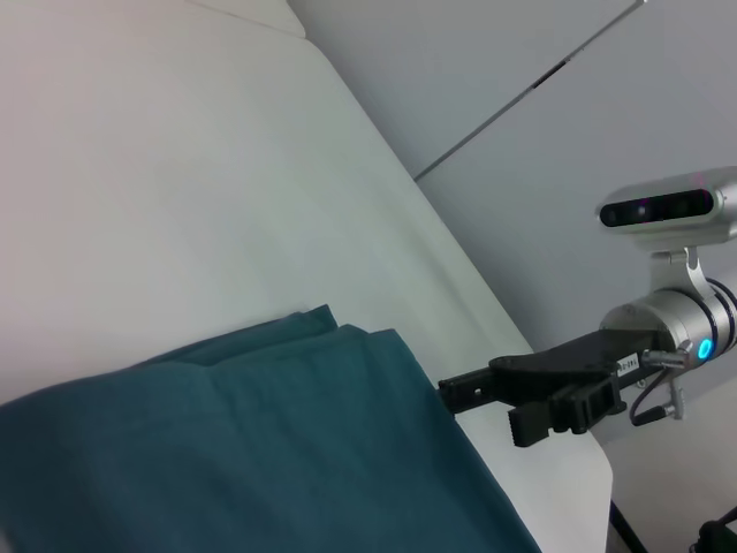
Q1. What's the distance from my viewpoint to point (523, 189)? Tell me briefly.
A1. Depth: 81 centimetres.

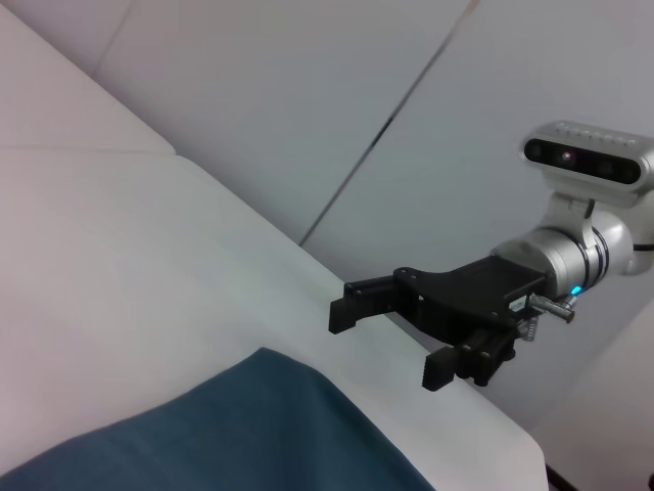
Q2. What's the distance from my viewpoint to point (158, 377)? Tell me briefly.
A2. Depth: 40 centimetres.

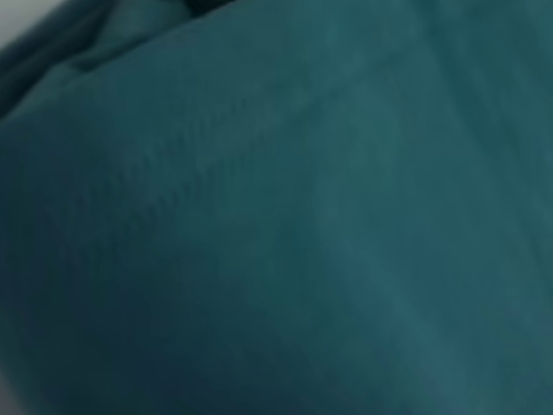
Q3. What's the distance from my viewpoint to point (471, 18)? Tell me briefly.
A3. Depth: 23 centimetres.

